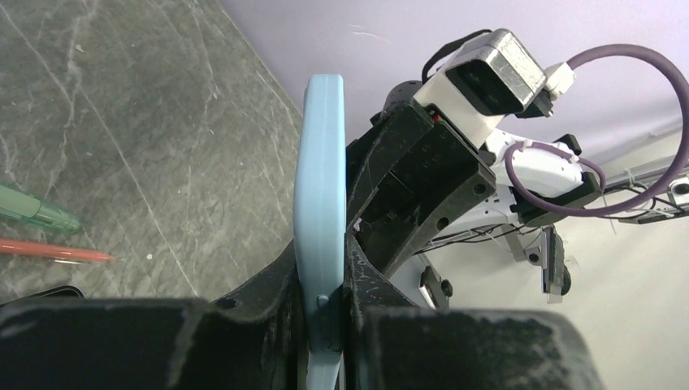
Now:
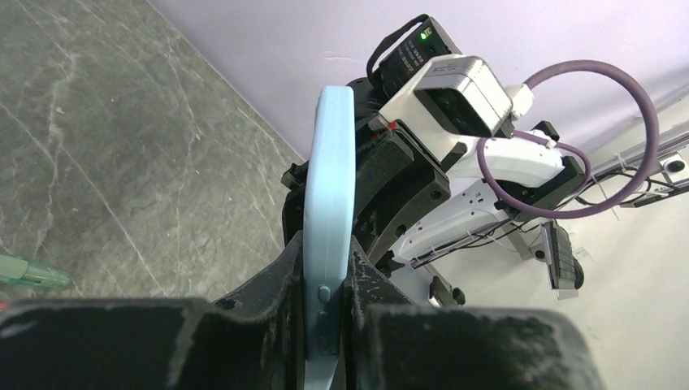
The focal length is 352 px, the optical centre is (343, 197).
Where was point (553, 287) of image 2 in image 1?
[545, 291]
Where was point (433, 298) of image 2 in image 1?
[423, 287]
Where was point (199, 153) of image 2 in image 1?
[215, 112]
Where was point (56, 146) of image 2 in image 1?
[74, 85]
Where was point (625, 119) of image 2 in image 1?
[640, 136]
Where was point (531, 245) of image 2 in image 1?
[526, 248]
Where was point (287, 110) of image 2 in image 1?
[305, 81]
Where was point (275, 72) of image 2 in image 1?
[299, 40]
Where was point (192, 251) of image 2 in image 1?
[200, 211]
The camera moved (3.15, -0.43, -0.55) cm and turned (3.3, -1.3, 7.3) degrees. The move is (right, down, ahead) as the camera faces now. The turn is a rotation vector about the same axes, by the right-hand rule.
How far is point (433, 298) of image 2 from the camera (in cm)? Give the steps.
Match in image 1: (423, 287)
Lens distortion: small
Without the rotation = (423, 287) rotated by (-3.3, 1.3, -7.3) degrees = (445, 298)
Disparity in x = 445 - 433 = 12 px
Pixels from centre = 445 - 343 = 102 px
Depth = (focal length * move right - pixels from centre * move ahead) / disparity = (352 * 3.15 - 102 * (-0.55)) / 12 = (1108.8 - (-56.1)) / 12 = 1164.9 / 12 = 97.1 cm
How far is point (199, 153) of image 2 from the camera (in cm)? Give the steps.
Match in image 1: (215, 112)
Lens distortion: small
Without the rotation = (215, 112) rotated by (-3.3, 1.3, -7.3) degrees = (217, 150)
Disparity in x = 217 - 199 = 18 px
Pixels from centre = 217 - 343 = -126 px
Depth = (focal length * move right - pixels from centre * move ahead) / disparity = (352 * 3.15 - (-126) * (-0.55)) / 18 = (1108.8 - 69.3) / 18 = 1039.5 / 18 = 57.8 cm
